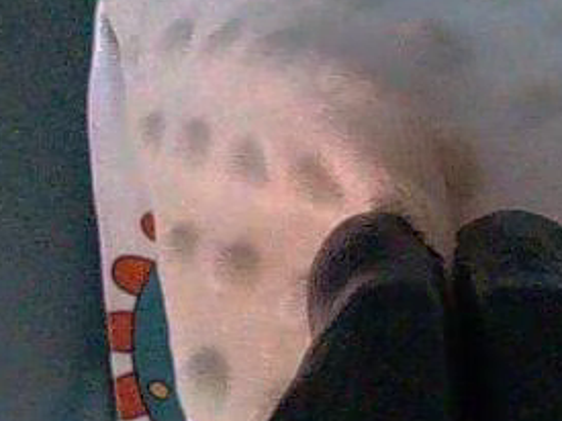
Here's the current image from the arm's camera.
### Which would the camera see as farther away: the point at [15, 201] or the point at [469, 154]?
The point at [15, 201]

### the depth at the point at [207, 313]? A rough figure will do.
5 in

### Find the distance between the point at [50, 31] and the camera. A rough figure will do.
15 in

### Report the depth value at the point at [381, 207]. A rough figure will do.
4 in

